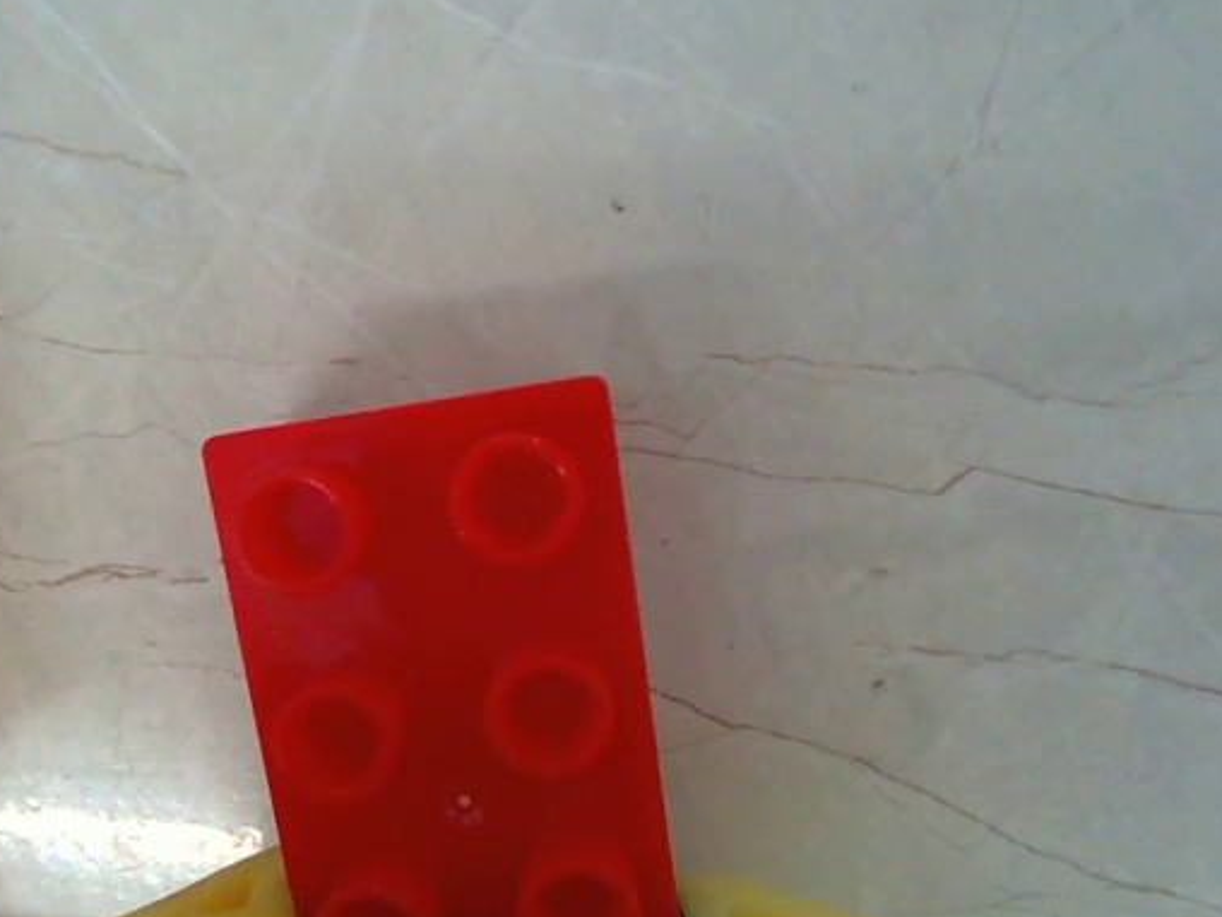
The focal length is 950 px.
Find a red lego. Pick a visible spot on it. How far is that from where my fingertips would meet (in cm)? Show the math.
Where the fingertips would meet: pixel (506, 913), depth ~ 9.3 cm
Red lego: pixel (431, 578), depth ~ 6.8 cm
Forward = object depth - fingertip depth = 6.8 - 9.3 = -2.5 cm
Right of the fingertips ~ -0.6 cm
Down from the fingertips ~ -3.3 cm
Distance = sqrt(forward**2 + right**2 + down**2) = sqrt((-2.5)**2 + (-0.6)**2 + (-3.3)**2) = 4.2 cm
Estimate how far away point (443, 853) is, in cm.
7.1
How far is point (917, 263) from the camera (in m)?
0.083
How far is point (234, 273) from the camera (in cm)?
8.9
